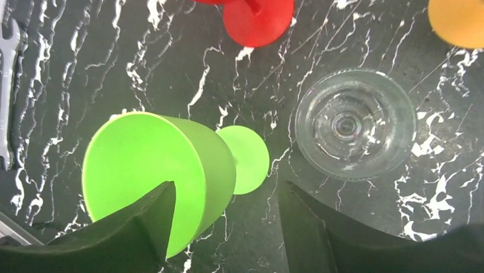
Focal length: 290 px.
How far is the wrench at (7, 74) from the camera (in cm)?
42.4
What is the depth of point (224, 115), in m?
0.316
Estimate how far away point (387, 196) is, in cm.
26.6
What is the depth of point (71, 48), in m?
0.384
